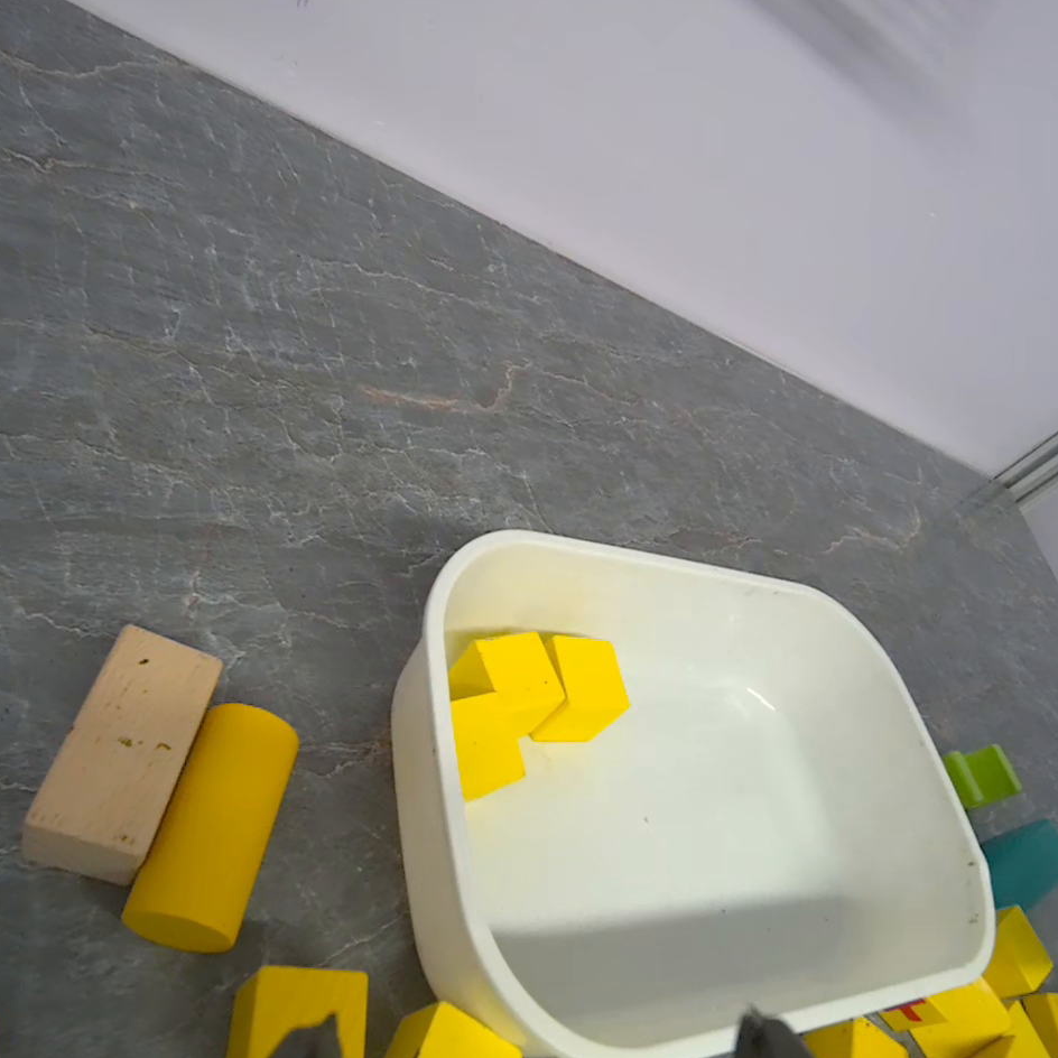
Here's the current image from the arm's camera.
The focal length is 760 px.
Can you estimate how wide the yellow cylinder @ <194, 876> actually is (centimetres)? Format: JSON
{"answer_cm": 3}

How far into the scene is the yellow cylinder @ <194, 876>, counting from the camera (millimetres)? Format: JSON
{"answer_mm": 199}

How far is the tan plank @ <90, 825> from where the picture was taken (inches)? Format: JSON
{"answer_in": 8}

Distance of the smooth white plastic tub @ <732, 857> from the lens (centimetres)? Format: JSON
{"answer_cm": 34}

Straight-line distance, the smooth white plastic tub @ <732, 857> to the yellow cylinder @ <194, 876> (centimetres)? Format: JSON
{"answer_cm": 23}

